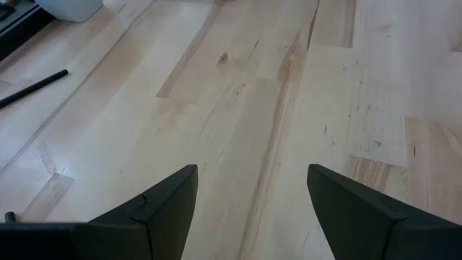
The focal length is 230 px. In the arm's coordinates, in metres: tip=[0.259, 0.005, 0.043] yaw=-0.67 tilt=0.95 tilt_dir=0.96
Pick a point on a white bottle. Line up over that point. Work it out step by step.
White bottle: at (74, 11)
Where the gripper would land: (255, 209)
Offset right in the picture ≈ -0.224 m
Offset up in the picture ≈ 0.258 m
Picture right, in the arm's axes = (cos(yaw), sin(yaw)) = (cos(-0.67), sin(-0.67)) = (0.784, -0.621)
Picture up, in the arm's axes = (-sin(yaw), cos(yaw)) = (0.621, 0.784)
Move = offset right × picture right + offset up × picture up = -0.224 × (0.784, -0.621) + 0.258 × (0.621, 0.784) = (-0.015, 0.341) m
Target = tip + move = (0.259, 0.005) + (-0.015, 0.341) = (0.244, 0.346) m
Length of the move = √((-0.015)² + 0.341²) = 0.341 m
Lined up before moving (within 0.02 m)? 0.341 ≥ 0.02, so no
